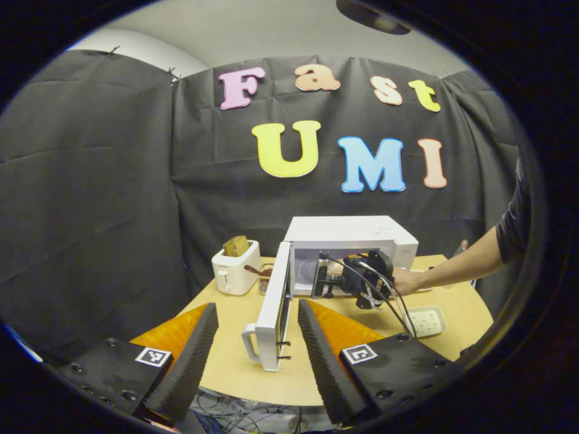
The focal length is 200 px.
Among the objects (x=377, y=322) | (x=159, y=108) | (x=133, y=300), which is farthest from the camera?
(x=159, y=108)

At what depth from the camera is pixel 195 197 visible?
3.160 ft

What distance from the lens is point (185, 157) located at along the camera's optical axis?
90.4 centimetres

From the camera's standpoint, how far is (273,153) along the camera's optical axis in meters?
0.896

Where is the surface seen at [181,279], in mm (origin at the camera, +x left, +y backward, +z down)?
(612, -932, 414)

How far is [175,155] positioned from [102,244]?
67.3cm

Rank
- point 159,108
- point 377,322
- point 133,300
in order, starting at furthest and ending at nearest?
point 159,108 → point 133,300 → point 377,322

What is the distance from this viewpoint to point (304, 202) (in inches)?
37.72

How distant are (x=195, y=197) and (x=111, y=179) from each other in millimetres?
491

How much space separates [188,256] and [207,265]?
0.140 metres

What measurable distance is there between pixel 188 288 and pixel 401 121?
66.41 inches

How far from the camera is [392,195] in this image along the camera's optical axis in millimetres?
906

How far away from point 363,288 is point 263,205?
726mm

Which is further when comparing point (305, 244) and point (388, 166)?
point (388, 166)

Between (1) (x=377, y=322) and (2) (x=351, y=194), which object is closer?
(1) (x=377, y=322)

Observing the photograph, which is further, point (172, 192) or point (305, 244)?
point (172, 192)

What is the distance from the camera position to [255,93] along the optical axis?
84.0cm

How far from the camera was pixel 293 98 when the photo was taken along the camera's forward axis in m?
0.841

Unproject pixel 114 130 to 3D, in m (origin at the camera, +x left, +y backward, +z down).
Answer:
(0.726, -0.485, -0.444)

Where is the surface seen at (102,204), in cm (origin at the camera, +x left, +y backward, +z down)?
(71.6, -48.5, -6.4)

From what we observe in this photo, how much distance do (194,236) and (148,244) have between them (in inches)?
11.64

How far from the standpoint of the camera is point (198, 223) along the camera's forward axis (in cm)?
98.9

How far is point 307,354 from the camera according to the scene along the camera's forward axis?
1.303 ft
